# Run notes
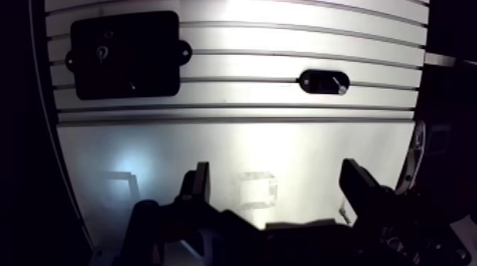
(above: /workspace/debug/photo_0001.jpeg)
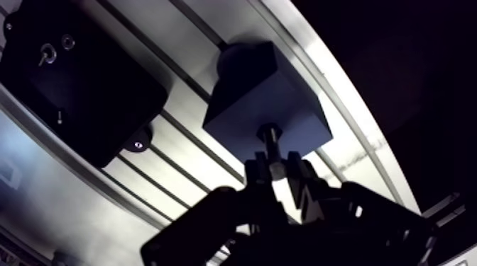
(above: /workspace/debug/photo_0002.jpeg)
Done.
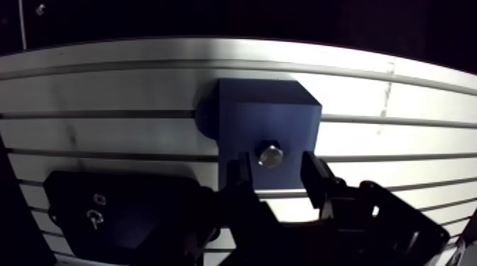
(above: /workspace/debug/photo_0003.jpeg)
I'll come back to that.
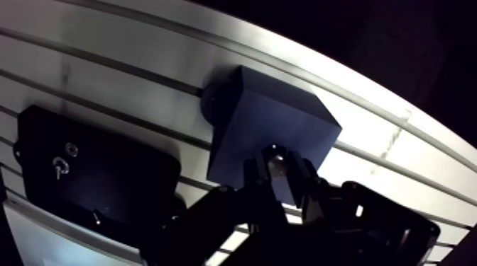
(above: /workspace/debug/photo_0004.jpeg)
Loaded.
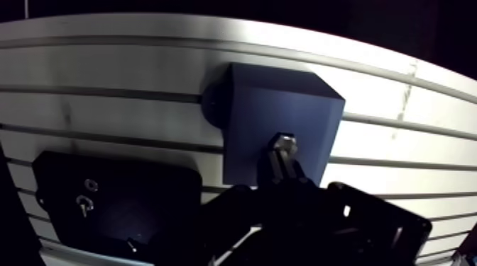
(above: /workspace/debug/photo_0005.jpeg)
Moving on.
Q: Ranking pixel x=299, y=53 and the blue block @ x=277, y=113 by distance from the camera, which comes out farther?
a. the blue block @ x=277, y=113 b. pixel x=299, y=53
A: b.
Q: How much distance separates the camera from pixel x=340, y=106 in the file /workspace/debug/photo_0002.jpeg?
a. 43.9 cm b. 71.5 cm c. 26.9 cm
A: c.
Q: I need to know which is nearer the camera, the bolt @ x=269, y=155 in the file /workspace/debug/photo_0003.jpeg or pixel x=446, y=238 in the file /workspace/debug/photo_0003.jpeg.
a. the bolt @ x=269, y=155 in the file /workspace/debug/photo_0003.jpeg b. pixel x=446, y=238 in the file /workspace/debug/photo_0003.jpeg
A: b.
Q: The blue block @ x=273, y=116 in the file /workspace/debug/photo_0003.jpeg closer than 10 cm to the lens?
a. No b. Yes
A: a.
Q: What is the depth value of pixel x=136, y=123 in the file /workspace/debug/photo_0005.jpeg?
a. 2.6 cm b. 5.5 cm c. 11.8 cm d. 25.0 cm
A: d.
